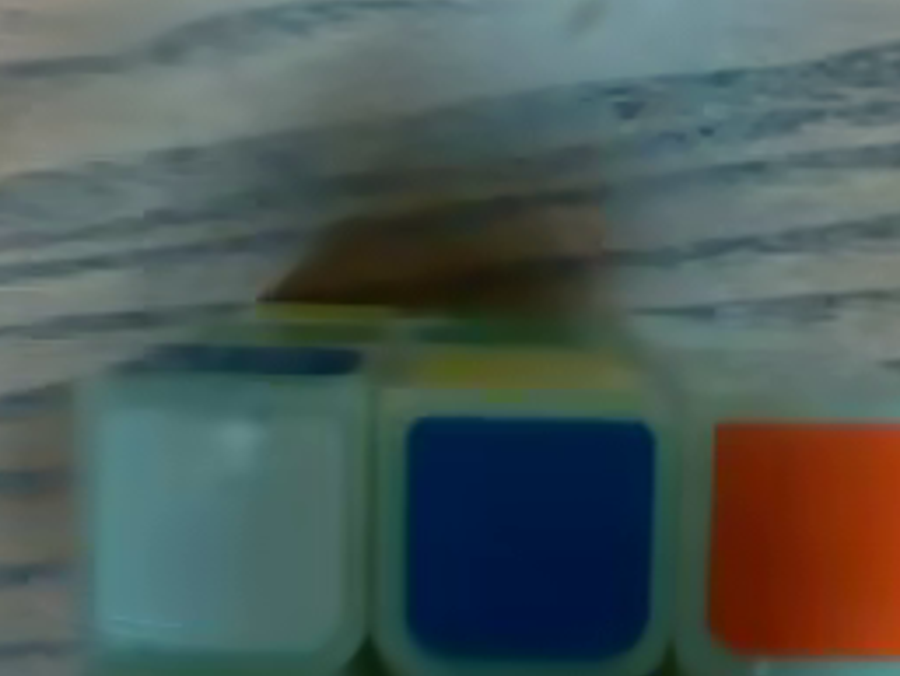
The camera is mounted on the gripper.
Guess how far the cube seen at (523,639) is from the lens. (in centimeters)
6.9
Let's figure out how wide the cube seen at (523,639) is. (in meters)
0.015
